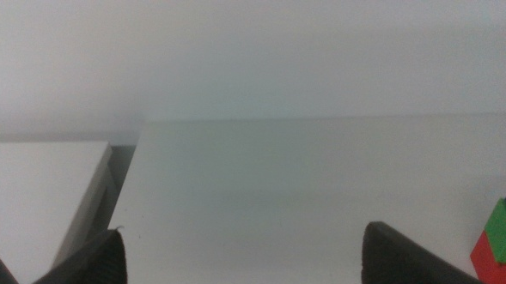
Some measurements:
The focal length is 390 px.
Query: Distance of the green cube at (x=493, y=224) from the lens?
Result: 16.7 inches
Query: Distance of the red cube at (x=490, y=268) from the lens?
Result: 17.1 inches
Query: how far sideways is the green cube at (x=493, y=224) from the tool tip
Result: right: 11.1 inches
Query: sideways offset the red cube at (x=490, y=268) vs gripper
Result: right: 11.2 inches
